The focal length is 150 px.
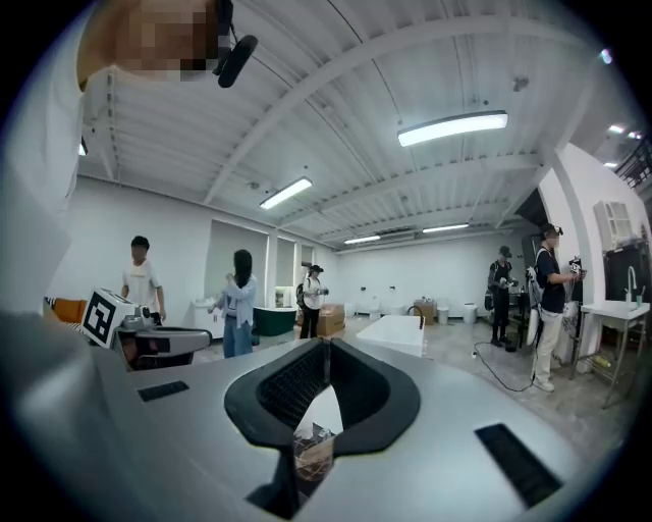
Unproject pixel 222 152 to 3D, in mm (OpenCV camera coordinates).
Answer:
(-1429, -1500, 1604)

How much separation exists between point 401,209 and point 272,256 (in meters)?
3.391

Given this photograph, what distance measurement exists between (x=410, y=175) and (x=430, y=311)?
341.2 centimetres

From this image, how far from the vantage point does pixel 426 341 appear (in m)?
2.529

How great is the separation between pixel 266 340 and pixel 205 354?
4.147ft

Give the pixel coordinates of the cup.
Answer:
(310,451)

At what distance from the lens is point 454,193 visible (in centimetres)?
237.8

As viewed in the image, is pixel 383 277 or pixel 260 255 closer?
pixel 260 255

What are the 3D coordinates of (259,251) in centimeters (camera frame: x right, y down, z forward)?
(-168.7, -26.6, 364.4)

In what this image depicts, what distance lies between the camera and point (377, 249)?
4858mm

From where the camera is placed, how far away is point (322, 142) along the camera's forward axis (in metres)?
1.632

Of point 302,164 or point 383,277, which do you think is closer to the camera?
point 302,164

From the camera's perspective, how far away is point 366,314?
5.139 m

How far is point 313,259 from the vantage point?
4.862 m

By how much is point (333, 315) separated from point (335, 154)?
316.4 centimetres

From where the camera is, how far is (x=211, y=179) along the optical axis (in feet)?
6.888

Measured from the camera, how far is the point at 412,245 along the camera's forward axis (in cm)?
431.0

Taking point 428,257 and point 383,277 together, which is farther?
point 383,277
